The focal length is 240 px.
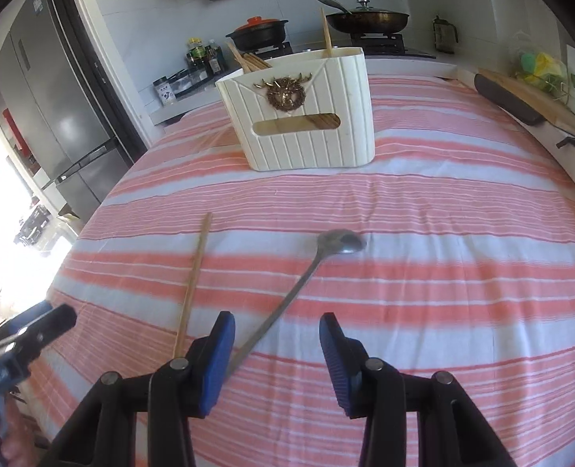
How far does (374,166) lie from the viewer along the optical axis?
25.2 cm

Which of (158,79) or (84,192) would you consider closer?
(158,79)

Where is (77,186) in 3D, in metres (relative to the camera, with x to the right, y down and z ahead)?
(-1.186, -0.302, 0.977)

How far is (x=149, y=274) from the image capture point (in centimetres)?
22.2

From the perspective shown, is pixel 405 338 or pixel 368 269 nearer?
pixel 405 338

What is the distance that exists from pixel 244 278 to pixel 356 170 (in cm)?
16.5

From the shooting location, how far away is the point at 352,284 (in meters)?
0.165

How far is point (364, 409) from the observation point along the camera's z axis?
57mm

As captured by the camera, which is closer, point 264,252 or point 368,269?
point 368,269

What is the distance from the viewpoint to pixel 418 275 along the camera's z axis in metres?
0.157

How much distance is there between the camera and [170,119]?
739 millimetres

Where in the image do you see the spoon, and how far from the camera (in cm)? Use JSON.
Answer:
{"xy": [341, 242], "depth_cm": 18.7}

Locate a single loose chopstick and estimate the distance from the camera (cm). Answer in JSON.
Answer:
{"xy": [195, 279], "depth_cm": 20.2}

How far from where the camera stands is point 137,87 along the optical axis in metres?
0.635

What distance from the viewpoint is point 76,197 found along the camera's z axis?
1058 mm

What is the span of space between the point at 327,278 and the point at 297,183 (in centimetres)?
12.3

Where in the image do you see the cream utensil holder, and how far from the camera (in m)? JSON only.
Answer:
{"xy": [299, 114], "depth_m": 0.225}

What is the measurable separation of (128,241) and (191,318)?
0.589 ft

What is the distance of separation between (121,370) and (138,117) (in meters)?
0.838

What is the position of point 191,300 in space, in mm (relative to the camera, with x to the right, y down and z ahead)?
(-80, 55, 188)

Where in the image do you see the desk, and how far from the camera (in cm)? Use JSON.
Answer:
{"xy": [457, 296], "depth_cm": 13.7}
